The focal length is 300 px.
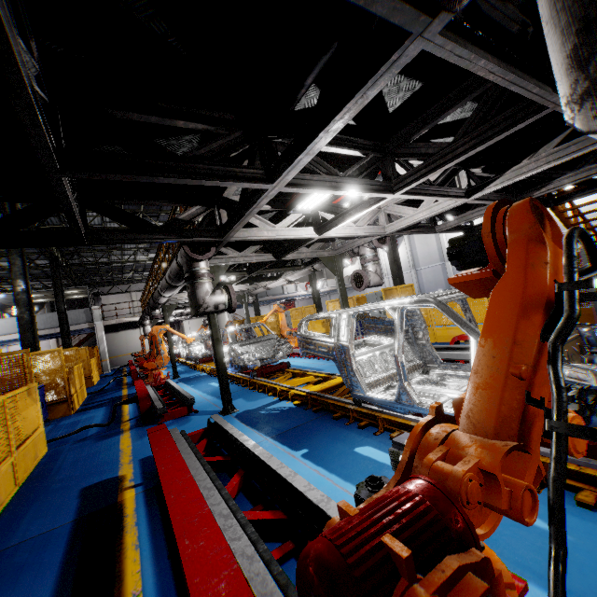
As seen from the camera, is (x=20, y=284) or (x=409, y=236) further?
(x=409, y=236)

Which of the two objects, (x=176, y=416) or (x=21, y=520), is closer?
(x=21, y=520)

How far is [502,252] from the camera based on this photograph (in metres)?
1.42

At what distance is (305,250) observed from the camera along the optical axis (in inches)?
329

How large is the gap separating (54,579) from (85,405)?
34.1 ft

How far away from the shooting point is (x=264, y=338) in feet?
33.6

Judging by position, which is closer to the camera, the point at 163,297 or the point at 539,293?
the point at 539,293

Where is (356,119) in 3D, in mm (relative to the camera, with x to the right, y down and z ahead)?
(741, -2270, 3793)

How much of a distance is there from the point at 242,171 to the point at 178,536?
3216mm

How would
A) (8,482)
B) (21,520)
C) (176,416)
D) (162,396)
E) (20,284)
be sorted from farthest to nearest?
(20,284) > (162,396) > (176,416) > (8,482) > (21,520)

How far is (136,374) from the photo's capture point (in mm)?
14383

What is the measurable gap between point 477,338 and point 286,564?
2.59 m

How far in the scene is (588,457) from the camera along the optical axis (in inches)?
101

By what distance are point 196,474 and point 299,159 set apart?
3520 mm

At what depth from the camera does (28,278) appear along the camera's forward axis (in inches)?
437

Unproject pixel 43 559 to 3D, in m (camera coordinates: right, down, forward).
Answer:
(-2.54, 2.59, 2.97)

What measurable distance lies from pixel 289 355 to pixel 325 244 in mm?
6544

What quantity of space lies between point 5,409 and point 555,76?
7.13m

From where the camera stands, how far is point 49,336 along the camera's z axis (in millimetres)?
25172

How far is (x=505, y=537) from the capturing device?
223 cm

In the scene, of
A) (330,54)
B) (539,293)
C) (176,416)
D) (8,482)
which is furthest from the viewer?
(176,416)

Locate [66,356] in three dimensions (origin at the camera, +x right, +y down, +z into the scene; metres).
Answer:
(-10.24, 2.58, 13.19)

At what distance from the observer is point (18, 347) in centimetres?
3030
